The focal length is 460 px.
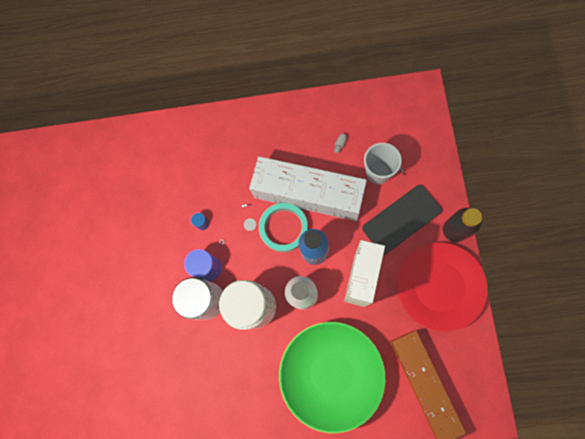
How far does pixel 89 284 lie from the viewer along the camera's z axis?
951mm

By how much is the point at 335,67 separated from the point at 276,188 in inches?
50.65

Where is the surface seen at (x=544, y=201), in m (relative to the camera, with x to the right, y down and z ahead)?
(0.985, -0.070, 1.811)

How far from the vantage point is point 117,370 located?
90.8 cm

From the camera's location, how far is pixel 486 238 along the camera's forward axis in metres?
1.797

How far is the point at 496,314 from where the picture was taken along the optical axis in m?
1.733

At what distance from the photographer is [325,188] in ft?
2.898

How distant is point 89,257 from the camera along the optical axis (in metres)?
0.964

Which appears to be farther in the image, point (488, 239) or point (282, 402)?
point (488, 239)

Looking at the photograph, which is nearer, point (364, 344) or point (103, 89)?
point (364, 344)

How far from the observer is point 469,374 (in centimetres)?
85.7

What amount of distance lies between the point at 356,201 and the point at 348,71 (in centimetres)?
128.2

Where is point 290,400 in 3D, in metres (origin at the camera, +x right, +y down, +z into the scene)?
(-0.004, 0.324, 0.831)

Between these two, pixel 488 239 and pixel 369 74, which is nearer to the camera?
pixel 488 239

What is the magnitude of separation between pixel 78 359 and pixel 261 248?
42.5 cm

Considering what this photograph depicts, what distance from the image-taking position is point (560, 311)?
5.634 ft

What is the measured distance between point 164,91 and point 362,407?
1664 millimetres

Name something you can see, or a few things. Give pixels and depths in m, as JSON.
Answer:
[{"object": "cylinder", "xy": [202, 265], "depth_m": 0.859}, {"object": "bottle", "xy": [313, 246], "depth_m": 0.791}, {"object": "plate", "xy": [441, 286], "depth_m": 0.892}, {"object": "phone", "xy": [402, 219], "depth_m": 0.922}]
